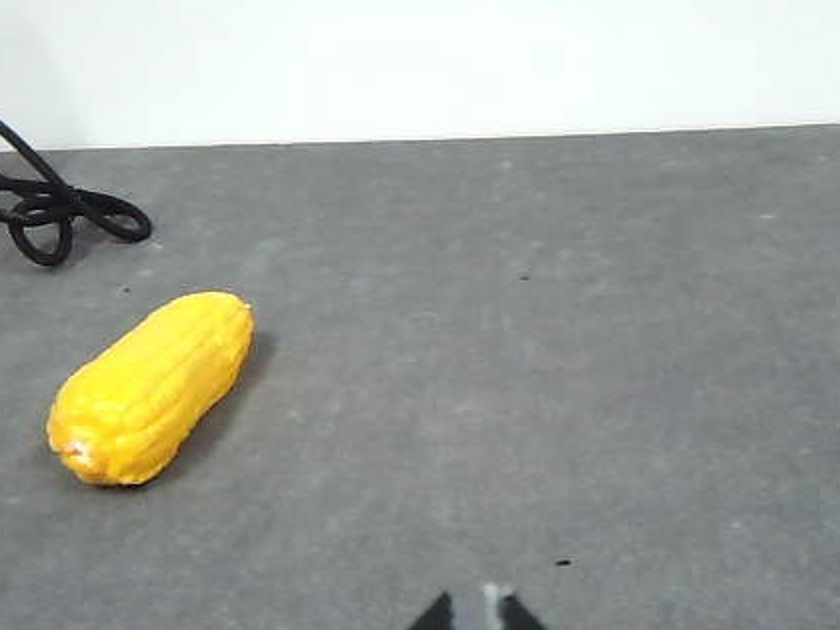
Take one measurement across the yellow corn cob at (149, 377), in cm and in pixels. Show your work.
True size ≈ 4.5 cm
Endpoints: (114, 342), (194, 422)
Apparent size = √((194 − 114)² + (422 − 342)²) = 113 px
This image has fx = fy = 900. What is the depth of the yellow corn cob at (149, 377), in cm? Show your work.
Distance = focal length × true size ÷ apparent size = 900 × 4.5 ÷ 113 = 35.8 cm
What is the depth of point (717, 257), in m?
0.52
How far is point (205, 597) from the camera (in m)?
0.30
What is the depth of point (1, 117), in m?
0.71
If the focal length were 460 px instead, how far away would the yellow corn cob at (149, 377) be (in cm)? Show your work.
Distance = focal length × true size ÷ apparent size = 460 × 4.5 ÷ 113 = 18.3 cm
